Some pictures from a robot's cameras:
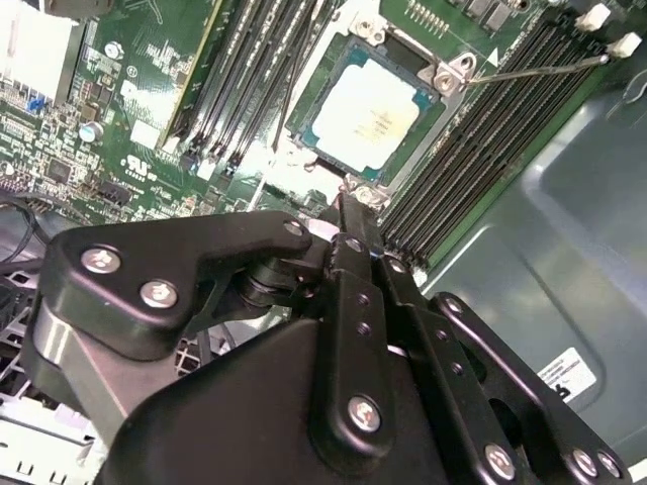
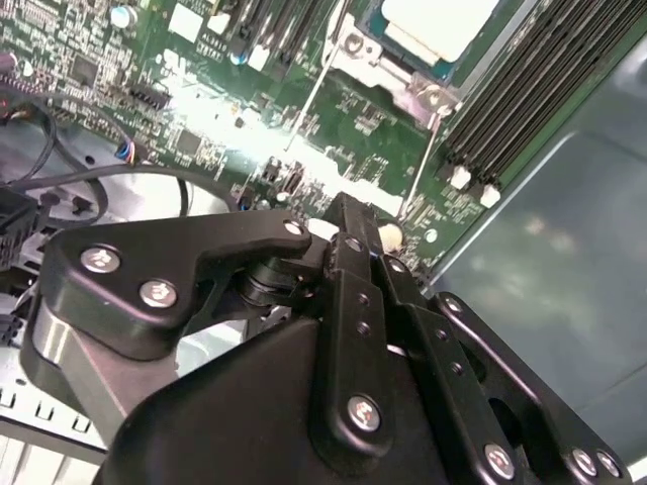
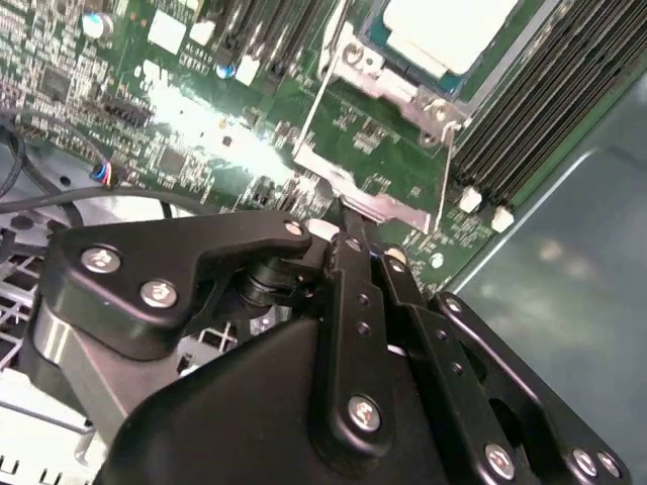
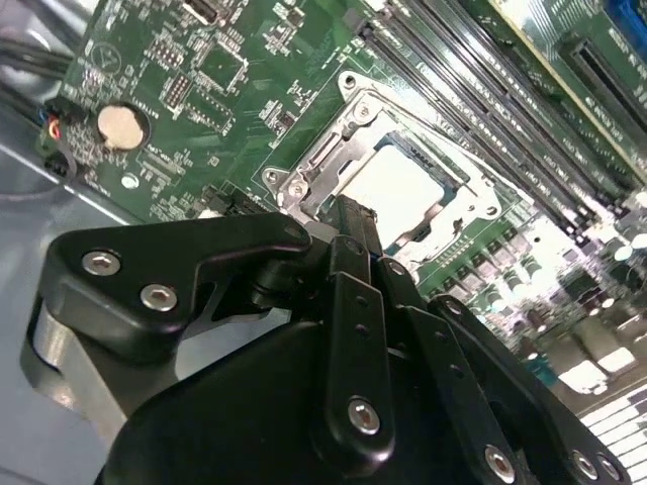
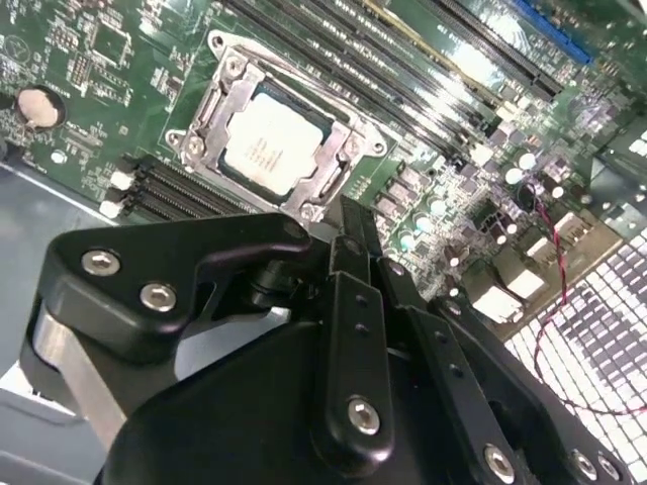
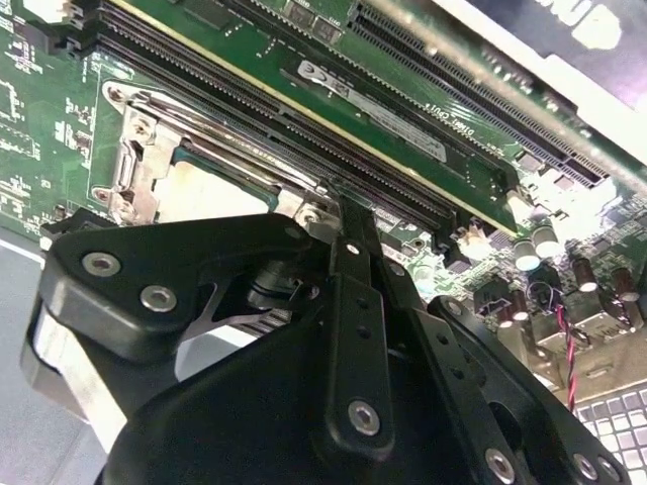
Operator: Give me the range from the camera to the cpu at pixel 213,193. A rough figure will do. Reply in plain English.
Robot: 6 inches or so.
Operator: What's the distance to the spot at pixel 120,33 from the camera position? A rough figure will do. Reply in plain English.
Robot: Depth: 5 inches.
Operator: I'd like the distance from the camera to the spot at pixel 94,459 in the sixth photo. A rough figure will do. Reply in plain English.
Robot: It's 7 inches away.
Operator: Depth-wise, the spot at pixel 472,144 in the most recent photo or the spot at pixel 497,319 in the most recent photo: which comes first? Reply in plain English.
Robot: I'd say the spot at pixel 472,144 in the most recent photo.
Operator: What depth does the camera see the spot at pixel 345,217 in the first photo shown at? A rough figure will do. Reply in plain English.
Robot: It's about 6 inches away.
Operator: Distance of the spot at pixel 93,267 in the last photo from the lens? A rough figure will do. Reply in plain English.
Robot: Roughly 3 inches from the viewpoint.
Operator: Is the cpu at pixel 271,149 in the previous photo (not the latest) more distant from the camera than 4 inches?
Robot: Yes.
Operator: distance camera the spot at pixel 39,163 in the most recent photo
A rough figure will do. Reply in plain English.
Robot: Maybe 7 inches.
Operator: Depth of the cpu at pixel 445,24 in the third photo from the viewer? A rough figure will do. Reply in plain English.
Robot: I'd estimate 6 inches.
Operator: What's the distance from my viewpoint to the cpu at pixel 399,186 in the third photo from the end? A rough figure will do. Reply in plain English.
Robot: Close to 7 inches.
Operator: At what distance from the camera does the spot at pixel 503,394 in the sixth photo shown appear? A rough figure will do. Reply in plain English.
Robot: Roughly 4 inches from the viewpoint.
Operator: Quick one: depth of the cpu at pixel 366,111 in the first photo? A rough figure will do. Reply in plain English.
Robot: 8 inches, roughly.
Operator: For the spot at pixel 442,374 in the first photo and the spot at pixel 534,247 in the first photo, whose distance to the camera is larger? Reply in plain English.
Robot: The spot at pixel 534,247 in the first photo lies farther out.
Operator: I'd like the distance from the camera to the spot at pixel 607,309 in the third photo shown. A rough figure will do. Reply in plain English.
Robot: I'd estimate 8 inches.
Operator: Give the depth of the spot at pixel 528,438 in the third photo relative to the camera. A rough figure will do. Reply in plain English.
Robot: Maybe 4 inches.
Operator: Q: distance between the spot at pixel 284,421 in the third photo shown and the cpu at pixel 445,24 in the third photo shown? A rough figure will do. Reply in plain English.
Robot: approx 6 inches
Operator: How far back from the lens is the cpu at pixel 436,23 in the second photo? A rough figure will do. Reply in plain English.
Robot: I'd estimate 7 inches.
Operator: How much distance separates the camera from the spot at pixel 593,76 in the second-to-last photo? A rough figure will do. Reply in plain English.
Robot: I'd say 7 inches.
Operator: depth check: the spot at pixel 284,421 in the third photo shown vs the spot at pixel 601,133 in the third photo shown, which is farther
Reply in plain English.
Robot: I'd go with the spot at pixel 601,133 in the third photo shown.
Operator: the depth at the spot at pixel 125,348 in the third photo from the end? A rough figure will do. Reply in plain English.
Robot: I'd estimate 3 inches.
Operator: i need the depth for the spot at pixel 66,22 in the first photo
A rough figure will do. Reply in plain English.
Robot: 7 inches or so.
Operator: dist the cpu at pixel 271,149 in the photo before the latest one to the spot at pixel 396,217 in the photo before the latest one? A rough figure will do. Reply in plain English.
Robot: It's about 3 inches.
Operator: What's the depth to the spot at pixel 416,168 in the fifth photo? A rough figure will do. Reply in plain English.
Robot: Roughly 9 inches from the viewpoint.
